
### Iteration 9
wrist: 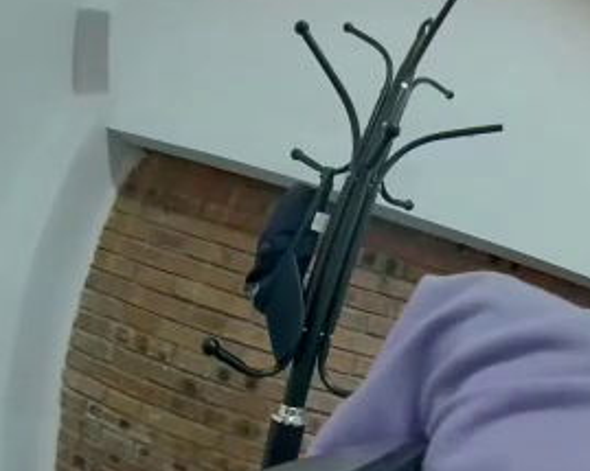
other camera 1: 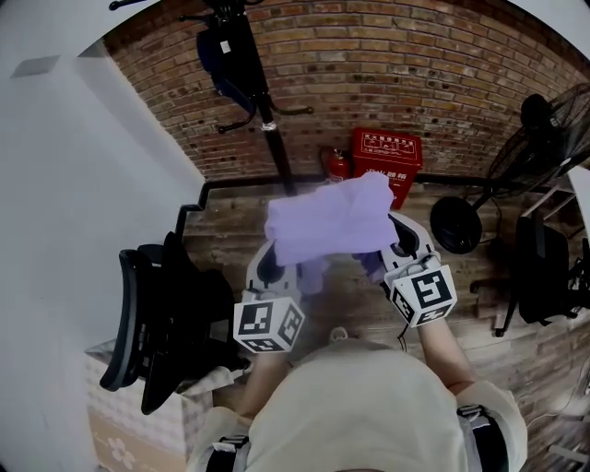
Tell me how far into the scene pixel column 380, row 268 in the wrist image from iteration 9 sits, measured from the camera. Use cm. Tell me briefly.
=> It's about 89.8 cm away.
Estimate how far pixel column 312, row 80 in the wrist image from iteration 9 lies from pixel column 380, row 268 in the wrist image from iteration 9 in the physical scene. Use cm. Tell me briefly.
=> My estimate is 55.8 cm.

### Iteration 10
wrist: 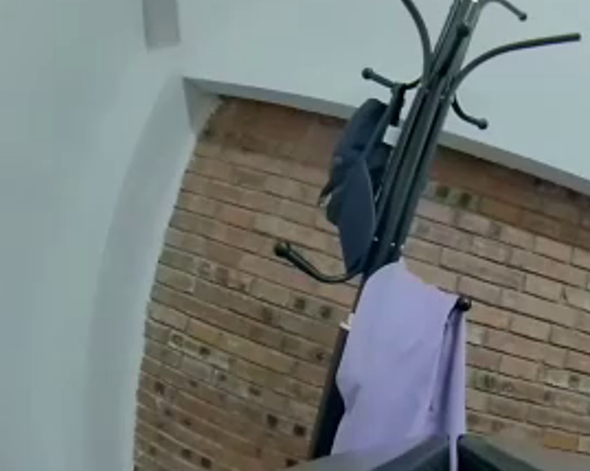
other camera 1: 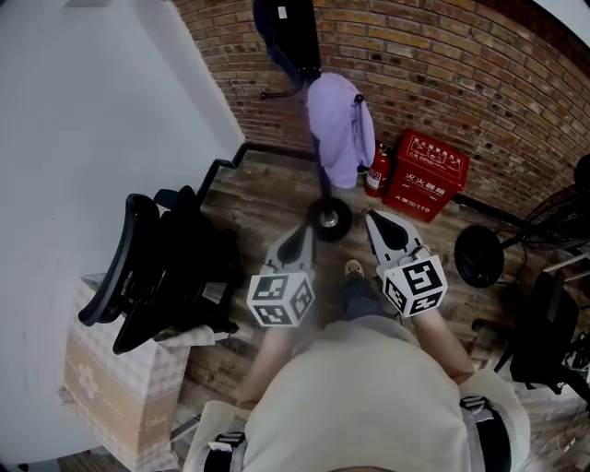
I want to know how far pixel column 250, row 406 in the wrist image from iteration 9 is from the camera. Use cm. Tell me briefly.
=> About 85.2 cm.
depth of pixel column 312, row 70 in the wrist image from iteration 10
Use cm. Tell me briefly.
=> That's 86.7 cm.
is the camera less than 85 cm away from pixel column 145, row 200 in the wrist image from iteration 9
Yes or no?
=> No
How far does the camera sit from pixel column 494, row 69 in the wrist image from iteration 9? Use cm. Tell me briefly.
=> Close to 88.3 cm.
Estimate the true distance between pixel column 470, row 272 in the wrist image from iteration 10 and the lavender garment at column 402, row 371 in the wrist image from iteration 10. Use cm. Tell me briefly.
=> Roughly 53.4 cm.
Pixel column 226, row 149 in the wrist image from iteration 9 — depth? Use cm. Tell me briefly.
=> Around 89.6 cm.
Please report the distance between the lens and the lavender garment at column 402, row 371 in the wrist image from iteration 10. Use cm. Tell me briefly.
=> 35.6 cm or so.
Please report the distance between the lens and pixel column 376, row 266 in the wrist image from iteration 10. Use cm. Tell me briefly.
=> About 44.7 cm from the camera.
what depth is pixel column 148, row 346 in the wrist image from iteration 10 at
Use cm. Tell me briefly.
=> 111.3 cm.
